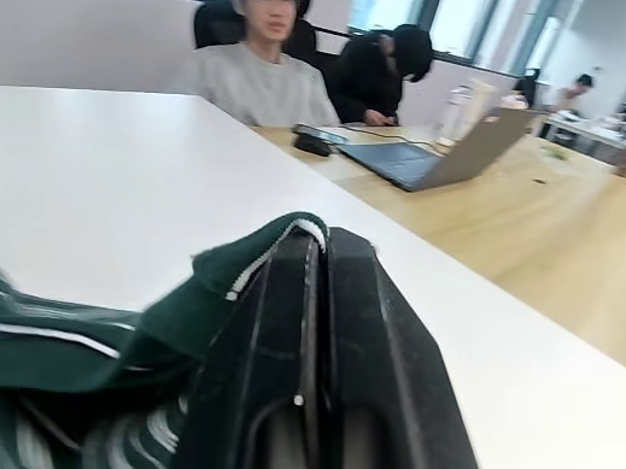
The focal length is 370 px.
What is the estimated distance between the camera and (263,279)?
70 mm

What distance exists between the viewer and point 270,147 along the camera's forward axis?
0.800 meters

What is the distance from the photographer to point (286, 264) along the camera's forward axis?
0.242 feet

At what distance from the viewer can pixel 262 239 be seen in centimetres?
9.4

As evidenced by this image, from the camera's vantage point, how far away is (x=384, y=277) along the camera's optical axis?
0.072 metres

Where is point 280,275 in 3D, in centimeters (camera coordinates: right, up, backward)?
(-0.6, -0.8, -7.1)

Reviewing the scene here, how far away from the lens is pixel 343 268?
0.074 m

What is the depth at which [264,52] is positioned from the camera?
3.412ft

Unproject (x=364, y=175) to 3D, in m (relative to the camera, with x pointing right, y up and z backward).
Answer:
(0.113, 0.129, -0.797)

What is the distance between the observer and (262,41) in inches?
40.31

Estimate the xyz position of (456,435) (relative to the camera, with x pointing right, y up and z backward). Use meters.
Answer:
(0.021, -0.029, -0.053)

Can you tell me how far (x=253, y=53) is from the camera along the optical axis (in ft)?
3.421
